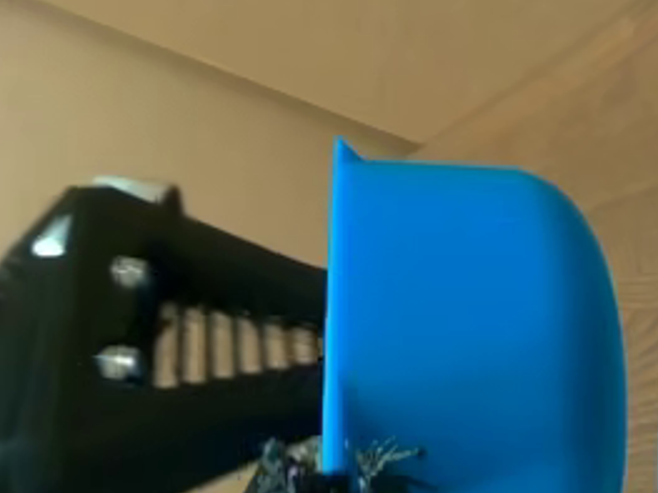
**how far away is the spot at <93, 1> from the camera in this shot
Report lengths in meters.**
I'd estimate 0.790 m.

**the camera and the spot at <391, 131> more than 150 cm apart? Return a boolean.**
false

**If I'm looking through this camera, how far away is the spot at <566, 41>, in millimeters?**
That's 672 mm.

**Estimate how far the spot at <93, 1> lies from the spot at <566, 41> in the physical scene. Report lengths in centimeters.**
Roughly 45.2 cm in a straight line.

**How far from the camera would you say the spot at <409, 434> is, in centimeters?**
I'd say 10.8 cm.

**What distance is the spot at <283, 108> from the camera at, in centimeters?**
Roughly 89.2 cm.

